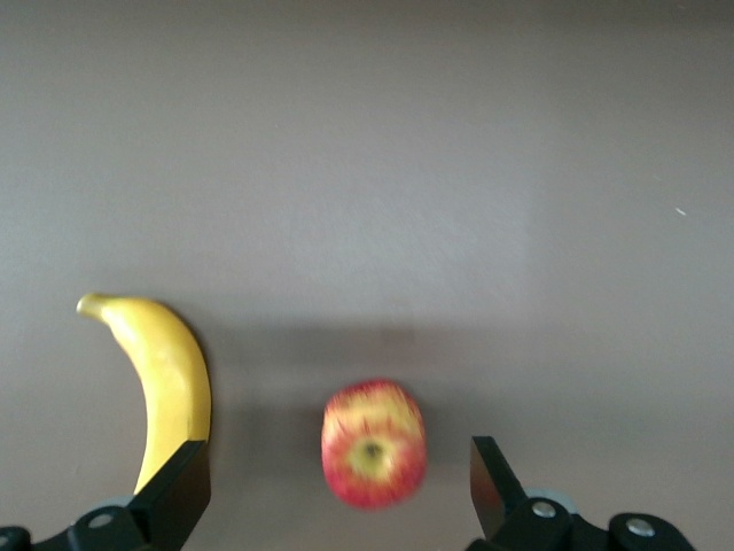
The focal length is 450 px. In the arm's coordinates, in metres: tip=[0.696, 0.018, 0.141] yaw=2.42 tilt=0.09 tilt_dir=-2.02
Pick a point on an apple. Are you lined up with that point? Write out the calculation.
Apple: pixel (373, 443)
Going straight down, the gripper lands at: (361, 367)
Offset right in the image ≈ 0.008 m
Offset up in the image ≈ -0.036 m
Image right, in the arm's axes = (cos(yaw), sin(yaw)) = (cos(2.42), sin(2.42)) = (-0.751, 0.661)
Image up, in the arm's axes = (-sin(yaw), cos(yaw)) = (-0.661, -0.751)
Move = offset right · image right + offset up · image up = 0.008 · (-0.751, 0.661) + (-0.036) · (-0.661, -0.751) = (0.018, 0.032) m
New position = tip + move = (0.696, 0.018) + (0.018, 0.032) = (0.714, 0.050) m
Length of the move = √(0.018² + 0.032²) = 0.037 m
Lined up (within 0.02 m)? 0.037 ≥ 0.02, so no
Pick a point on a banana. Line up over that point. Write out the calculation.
Banana: pixel (162, 385)
Going straight down, the gripper lands at: (361, 367)
Offset right in the image ≈ -0.129 m
Offset up in the image ≈ -0.003 m
Image right, in the arm's axes = (cos(yaw), sin(yaw)) = (cos(2.42), sin(2.42)) = (-0.751, 0.661)
Image up, in the arm's axes = (-sin(yaw), cos(yaw)) = (-0.661, -0.751)
Move = offset right · image right + offset up · image up = -0.129 · (-0.751, 0.661) + (-0.003) · (-0.661, -0.751) = (0.099, -0.083) m
New position = tip + move = (0.696, 0.018) + (0.099, -0.083) = (0.795, -0.065) m
Length of the move = √(0.099² + (-0.083)²) = 0.129 m
Lined up to begin with (within 0.02 m)? 0.129 ≥ 0.02, so no
